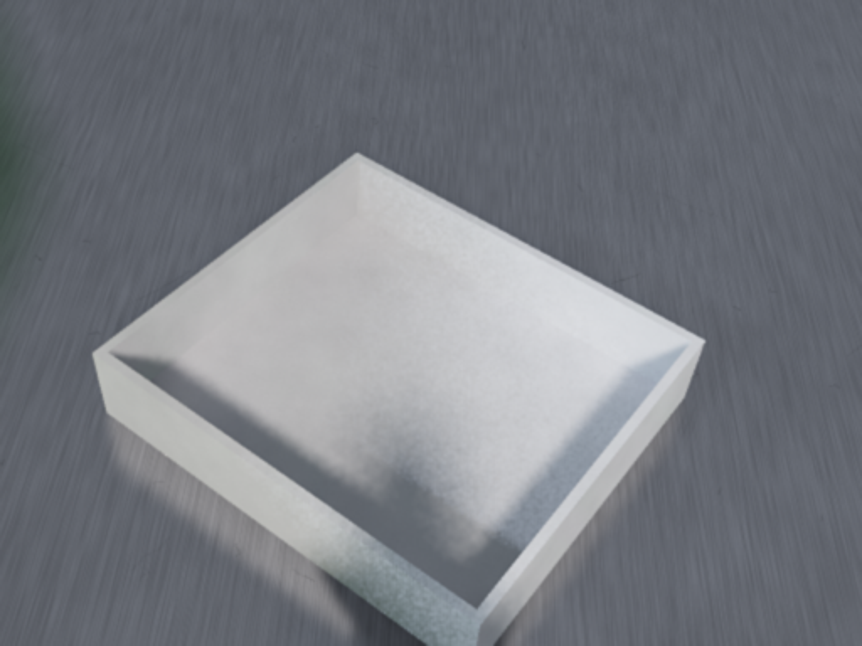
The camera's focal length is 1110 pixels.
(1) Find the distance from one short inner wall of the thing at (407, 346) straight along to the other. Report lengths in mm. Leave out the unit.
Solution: 155
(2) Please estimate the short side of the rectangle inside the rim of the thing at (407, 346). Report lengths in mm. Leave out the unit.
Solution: 135
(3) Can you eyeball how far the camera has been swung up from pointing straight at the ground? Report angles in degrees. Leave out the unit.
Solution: 42
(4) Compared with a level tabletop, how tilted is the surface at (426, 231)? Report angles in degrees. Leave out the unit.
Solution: 90
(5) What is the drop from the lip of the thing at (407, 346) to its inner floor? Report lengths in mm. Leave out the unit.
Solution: 29
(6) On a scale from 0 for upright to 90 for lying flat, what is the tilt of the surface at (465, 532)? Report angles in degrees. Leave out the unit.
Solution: 90
